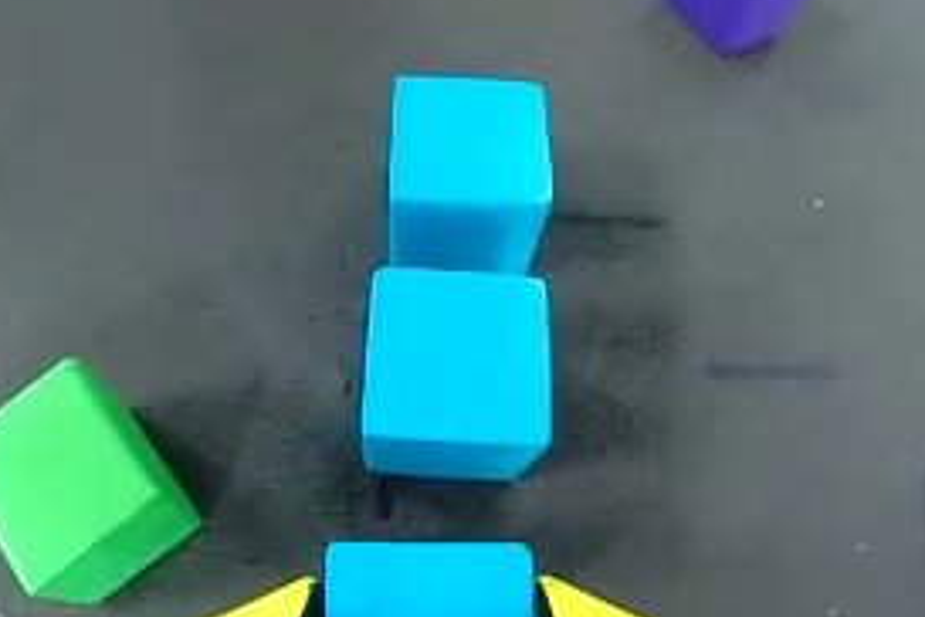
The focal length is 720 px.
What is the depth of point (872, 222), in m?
0.169
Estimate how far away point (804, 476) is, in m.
0.141
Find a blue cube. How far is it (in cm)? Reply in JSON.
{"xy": [472, 133], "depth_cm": 13.3}
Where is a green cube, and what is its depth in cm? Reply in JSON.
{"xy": [79, 503], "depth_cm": 10.0}
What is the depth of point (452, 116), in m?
0.134
